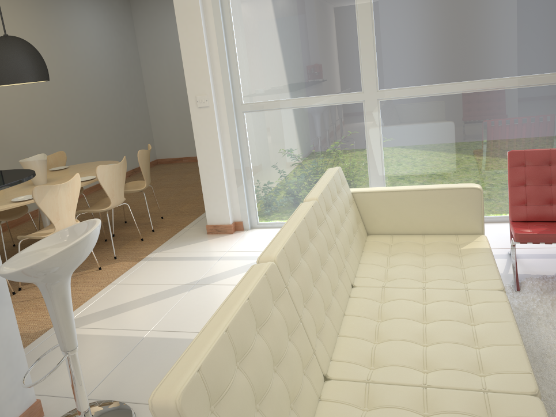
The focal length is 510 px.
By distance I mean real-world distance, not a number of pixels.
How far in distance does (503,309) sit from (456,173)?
8.23ft

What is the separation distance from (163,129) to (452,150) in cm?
645

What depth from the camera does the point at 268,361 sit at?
1.55 meters

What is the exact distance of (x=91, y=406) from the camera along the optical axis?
2.61 m

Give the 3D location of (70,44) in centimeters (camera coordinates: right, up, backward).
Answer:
(-311, 247, -755)

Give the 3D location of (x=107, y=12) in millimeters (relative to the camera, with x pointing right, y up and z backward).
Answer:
(-2876, 3296, -8451)

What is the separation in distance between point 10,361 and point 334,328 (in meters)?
1.55

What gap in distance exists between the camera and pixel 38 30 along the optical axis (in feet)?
22.7

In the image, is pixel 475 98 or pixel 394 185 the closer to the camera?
pixel 475 98

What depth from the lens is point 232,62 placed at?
4.81 metres

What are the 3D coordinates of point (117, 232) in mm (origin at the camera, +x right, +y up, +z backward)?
(-1780, -270, -5695)

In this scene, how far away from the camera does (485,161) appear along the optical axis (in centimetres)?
448

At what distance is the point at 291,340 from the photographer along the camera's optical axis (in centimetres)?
177

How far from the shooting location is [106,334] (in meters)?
3.42

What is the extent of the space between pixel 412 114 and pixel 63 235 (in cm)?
320

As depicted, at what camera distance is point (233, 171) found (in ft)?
16.6

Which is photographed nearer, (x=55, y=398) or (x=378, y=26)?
(x=55, y=398)

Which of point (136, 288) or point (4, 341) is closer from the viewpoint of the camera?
point (4, 341)

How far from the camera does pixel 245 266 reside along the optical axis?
14.0 feet

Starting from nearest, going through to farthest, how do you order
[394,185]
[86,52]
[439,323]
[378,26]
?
[439,323] < [378,26] < [394,185] < [86,52]

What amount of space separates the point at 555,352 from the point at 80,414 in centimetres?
235

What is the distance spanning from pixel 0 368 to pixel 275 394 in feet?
5.15

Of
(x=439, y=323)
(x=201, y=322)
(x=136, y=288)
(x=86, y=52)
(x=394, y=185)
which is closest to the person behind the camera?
(x=439, y=323)
